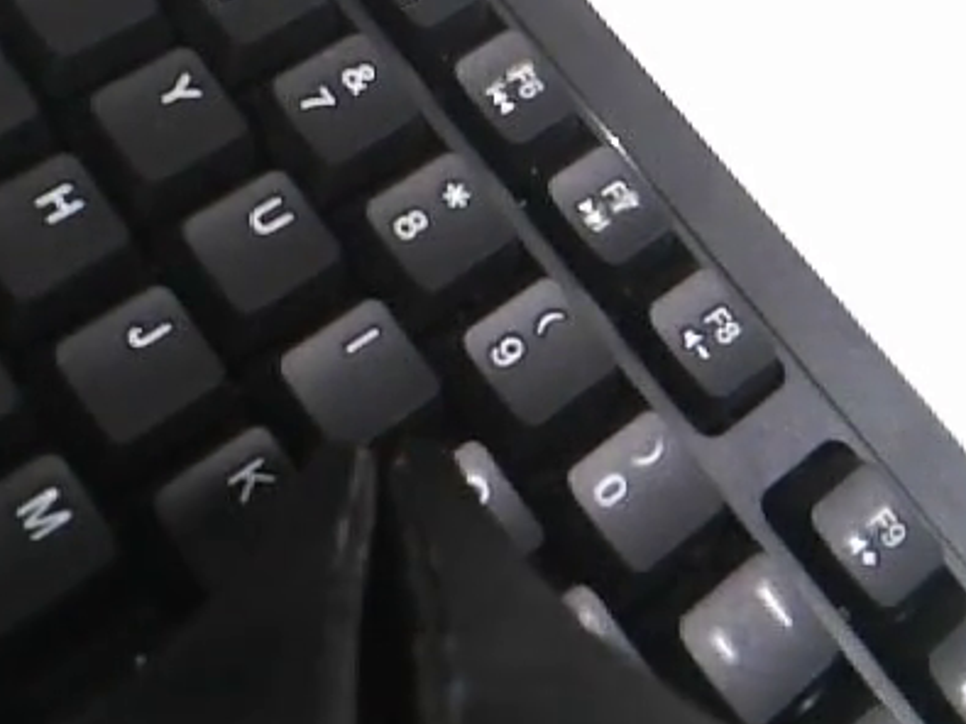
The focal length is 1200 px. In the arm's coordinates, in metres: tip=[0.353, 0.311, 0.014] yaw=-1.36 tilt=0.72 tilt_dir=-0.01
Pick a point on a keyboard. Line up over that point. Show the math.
Keyboard: pixel (99, 123)
Spot straight below the gripper: (361, 598)
Error right in the image ~ -0.031 m
Error up in the image ~ 0.053 m
Image right, in the arm's axes = (cos(yaw), sin(yaw)) = (cos(-1.36), sin(-1.36)) = (0.209, -0.978)
Image up, in the arm's axes = (-sin(yaw), cos(yaw)) = (0.978, 0.209)
Move = error right * image right + error up * image up = -0.031 * (0.209, -0.978) + 0.053 * (0.978, 0.209) = (0.045, 0.041) m
New position = tip + move = (0.353, 0.311) + (0.045, 0.041) = (0.398, 0.352) m
Distance to move = sqrt(0.045**2 + 0.041**2) = 0.061 m
Lined up already (within 0.02 m)? 0.061 >= 0.02, so no
